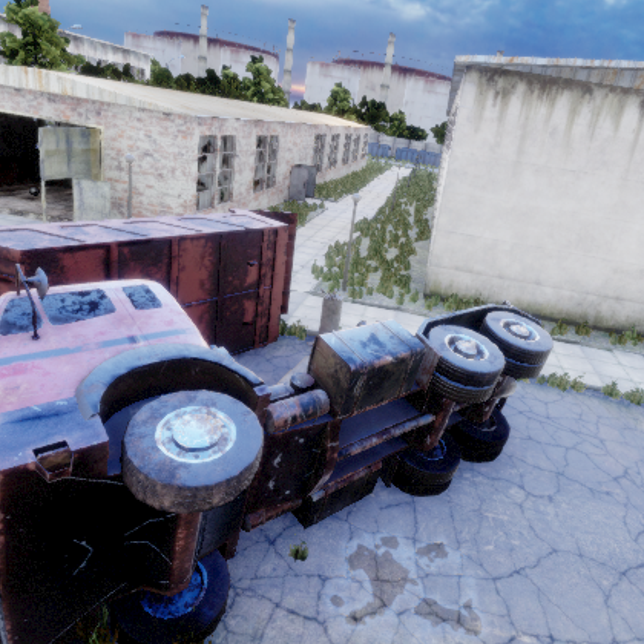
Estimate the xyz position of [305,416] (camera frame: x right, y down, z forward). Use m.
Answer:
(-0.16, 1.13, 6.23)

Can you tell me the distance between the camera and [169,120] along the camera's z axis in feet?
61.2

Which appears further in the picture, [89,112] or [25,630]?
[89,112]

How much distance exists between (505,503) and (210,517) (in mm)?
4992

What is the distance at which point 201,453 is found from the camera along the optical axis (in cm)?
490

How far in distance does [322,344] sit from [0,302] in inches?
145

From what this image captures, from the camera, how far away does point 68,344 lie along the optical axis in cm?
565

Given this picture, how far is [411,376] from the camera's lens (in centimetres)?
705

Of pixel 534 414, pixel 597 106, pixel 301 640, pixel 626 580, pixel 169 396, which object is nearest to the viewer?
pixel 169 396

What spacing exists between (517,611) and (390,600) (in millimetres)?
1708

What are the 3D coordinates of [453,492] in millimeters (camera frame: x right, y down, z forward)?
(2298, 2915, 8521)

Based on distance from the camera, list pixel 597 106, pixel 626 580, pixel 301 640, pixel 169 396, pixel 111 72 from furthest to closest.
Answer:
pixel 111 72 > pixel 597 106 > pixel 626 580 > pixel 301 640 > pixel 169 396

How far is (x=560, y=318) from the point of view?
1668cm

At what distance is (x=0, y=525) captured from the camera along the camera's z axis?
15.1ft

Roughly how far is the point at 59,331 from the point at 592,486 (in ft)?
29.6

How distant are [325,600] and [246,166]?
21.6 m

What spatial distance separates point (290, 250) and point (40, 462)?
1005 cm

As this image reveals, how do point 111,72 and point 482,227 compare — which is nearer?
point 482,227

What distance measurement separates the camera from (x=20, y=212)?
850 inches

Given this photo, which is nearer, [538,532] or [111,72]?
[538,532]

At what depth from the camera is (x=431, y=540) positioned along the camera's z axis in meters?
7.57

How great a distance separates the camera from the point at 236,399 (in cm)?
590

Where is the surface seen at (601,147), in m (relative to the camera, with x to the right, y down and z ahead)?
(8.99, -5.59, 14.35)
